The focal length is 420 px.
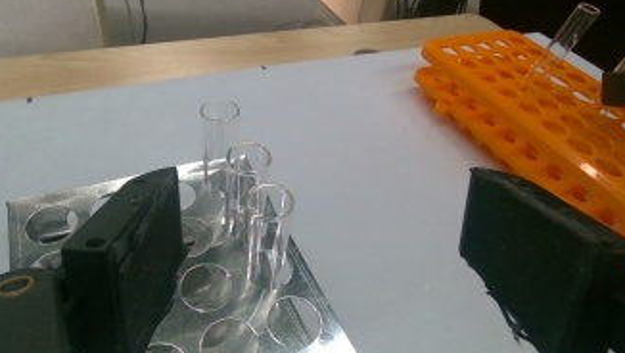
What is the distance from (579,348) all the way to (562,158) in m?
0.258

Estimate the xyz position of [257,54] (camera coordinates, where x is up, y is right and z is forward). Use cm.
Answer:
(13.2, -6.0, 45.3)

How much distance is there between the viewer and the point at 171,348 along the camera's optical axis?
12.7cm

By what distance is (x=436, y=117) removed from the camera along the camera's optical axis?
0.386 meters

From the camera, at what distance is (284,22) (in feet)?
6.621

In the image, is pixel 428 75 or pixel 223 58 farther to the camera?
pixel 223 58

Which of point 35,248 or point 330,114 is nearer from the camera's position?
point 35,248

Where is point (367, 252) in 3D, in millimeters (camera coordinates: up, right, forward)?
(-48, 34, 264)

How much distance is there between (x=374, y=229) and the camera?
0.912 feet

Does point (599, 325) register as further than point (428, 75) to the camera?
No

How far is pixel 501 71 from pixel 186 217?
12.30 inches

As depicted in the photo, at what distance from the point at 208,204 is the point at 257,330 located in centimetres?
5.8

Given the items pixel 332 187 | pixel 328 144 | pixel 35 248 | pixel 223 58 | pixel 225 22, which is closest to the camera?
pixel 35 248

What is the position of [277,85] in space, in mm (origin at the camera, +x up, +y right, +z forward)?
(83, -33, 379)

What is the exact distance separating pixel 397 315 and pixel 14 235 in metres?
0.191

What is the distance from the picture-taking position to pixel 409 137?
35.8 cm

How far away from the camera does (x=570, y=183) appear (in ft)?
1.013

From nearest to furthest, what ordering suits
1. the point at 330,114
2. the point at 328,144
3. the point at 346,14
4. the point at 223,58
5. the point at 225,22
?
the point at 328,144 → the point at 330,114 → the point at 223,58 → the point at 225,22 → the point at 346,14

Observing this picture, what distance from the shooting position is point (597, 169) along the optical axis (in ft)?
0.932

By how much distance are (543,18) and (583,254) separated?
1349 mm

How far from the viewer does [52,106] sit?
12.04 inches

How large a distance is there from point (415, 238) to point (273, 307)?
157 mm

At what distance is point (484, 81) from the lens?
0.348 metres
